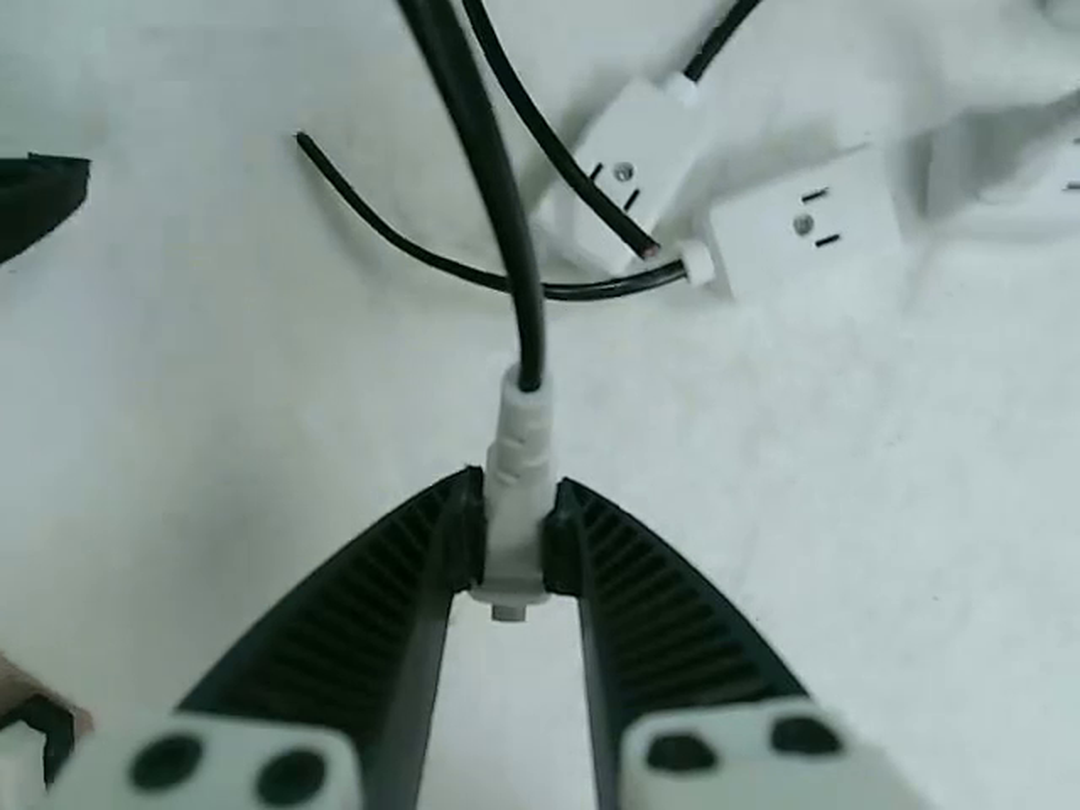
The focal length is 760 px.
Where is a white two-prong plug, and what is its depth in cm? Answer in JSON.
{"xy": [518, 453], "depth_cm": 12.3}
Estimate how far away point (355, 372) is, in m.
0.234
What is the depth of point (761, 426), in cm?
22.7
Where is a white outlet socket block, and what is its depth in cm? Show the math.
Position in the image: (812, 211)
Endpoints: (712, 254), (888, 190)
Size in pixels = sqrt((888 - 712)**2 + (254 - 190)**2) = 187 px
Real size ~ 4.9 cm
Depth = focal length * real size / size in pixels = 760 * 4.9 / 187 = 19.9 cm
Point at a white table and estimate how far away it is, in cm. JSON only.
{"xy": [220, 370], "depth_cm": 23.6}
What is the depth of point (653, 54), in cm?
22.8
